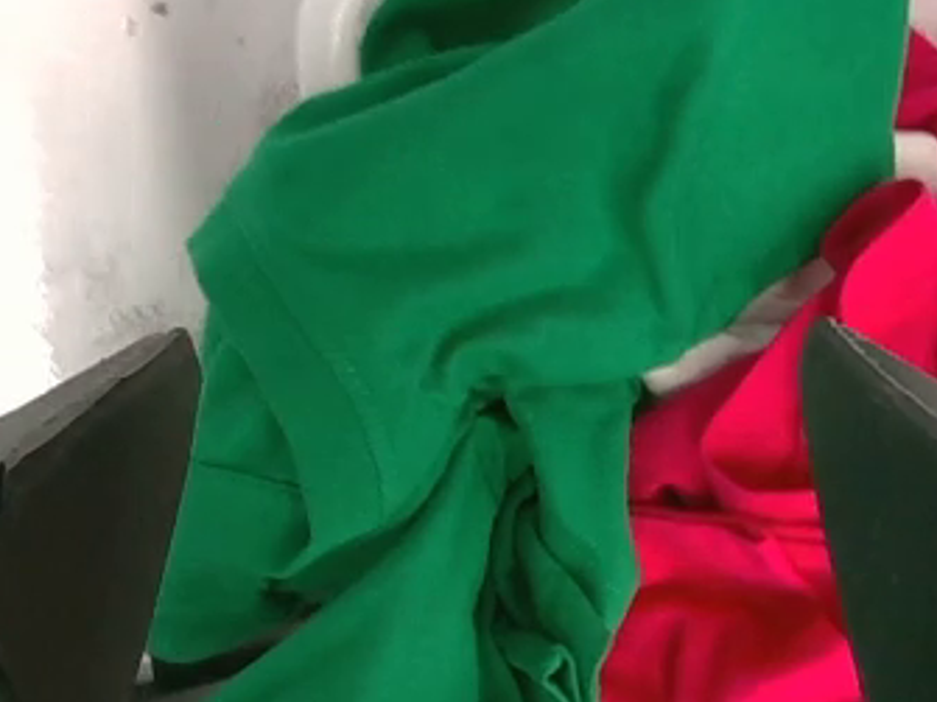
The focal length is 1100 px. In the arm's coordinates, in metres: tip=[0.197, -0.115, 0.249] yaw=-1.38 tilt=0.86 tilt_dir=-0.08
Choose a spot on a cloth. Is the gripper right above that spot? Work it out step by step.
Cloth: at (448, 264)
Spot straight below the gripper: (360, 274)
Error right in the image ~ 0.021 m
Error up in the image ~ 0.002 m
Image right, in the arm's axes = (cos(yaw), sin(yaw)) = (cos(-1.38), sin(-1.38)) = (0.190, -0.982)
Image up, in the arm's axes = (-sin(yaw), cos(yaw)) = (0.982, 0.190)
Move = error right * image right + error up * image up = 0.021 * (0.190, -0.982) + 0.002 * (0.982, 0.190) = (0.006, -0.020) m
Target = tip + move = (0.197, -0.115) + (0.006, -0.020) = (0.203, -0.135) m
Distance to move = sqrt(0.006**2 + (-0.020)**2) = 0.021 m
Lined up (within 0.02 m)? 0.021 >= 0.02, so no
